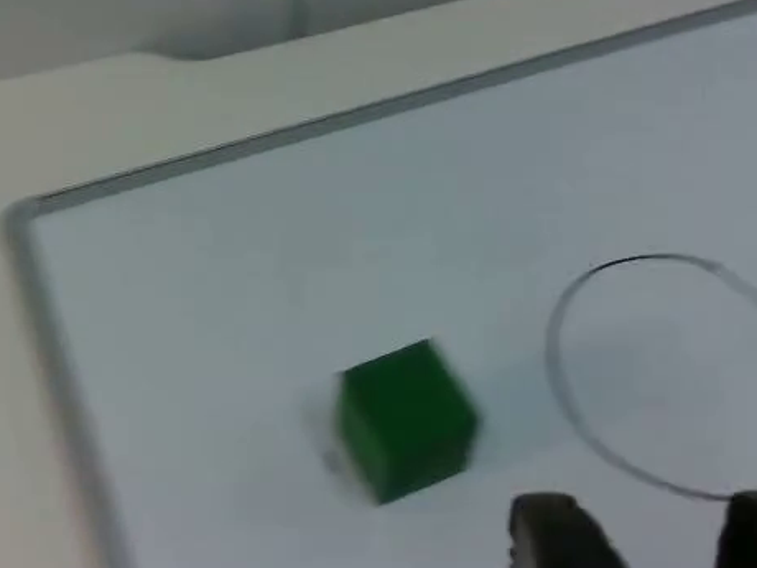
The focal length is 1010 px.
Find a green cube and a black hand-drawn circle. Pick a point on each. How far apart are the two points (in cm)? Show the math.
Green cube: pixel (407, 417), depth ≈ 45.5 cm
Black hand-drawn circle: pixel (659, 372), depth ≈ 53.0 cm
Offset in the image plane ≈ 14.3 cm
Depth offset = 53.0 - 45.5 = 7.5 cm
Distance = sqrt(offset in the image plane^2 + depth offset^2) = sqrt(14.3^2 + 7.5^2) = 16.1 cm
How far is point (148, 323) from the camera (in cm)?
55.4
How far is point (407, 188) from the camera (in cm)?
62.0
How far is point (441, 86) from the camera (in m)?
0.680
